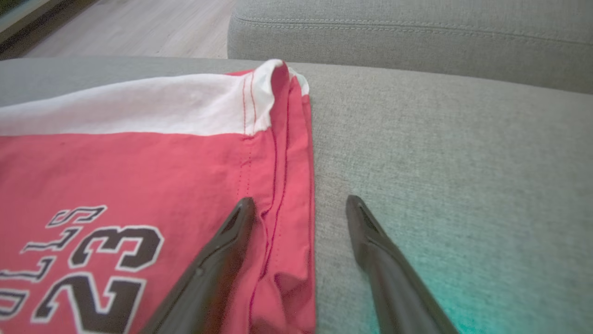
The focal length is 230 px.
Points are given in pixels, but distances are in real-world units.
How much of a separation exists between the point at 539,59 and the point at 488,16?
0.070 m

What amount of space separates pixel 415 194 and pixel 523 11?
0.969 feet

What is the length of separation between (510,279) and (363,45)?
29.0 cm

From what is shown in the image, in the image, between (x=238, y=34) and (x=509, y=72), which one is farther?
(x=238, y=34)

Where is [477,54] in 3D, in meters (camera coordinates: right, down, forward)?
(0.200, -0.144, 0.243)

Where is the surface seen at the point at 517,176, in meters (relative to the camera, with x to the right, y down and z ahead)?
(0.095, -0.004, 0.094)

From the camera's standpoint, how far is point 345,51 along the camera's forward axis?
290 mm

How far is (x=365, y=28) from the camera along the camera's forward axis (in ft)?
0.892

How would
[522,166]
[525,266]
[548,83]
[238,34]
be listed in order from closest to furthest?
[525,266]
[522,166]
[548,83]
[238,34]

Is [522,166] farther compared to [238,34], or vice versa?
[238,34]

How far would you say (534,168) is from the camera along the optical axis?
96 mm

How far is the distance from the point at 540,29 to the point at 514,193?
10.38 inches

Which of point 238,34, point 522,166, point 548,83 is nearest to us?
point 522,166

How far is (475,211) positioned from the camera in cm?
8.9

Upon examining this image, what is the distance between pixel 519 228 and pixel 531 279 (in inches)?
0.73

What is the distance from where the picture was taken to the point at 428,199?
0.095 metres

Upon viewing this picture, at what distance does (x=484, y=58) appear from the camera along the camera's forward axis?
242mm

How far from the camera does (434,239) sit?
8.7 cm

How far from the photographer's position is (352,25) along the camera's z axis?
0.905 feet

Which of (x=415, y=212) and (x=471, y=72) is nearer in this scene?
(x=415, y=212)

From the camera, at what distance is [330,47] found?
0.293 metres

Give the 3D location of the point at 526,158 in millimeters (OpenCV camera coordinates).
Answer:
(105, -12, 99)

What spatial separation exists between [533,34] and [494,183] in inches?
10.13
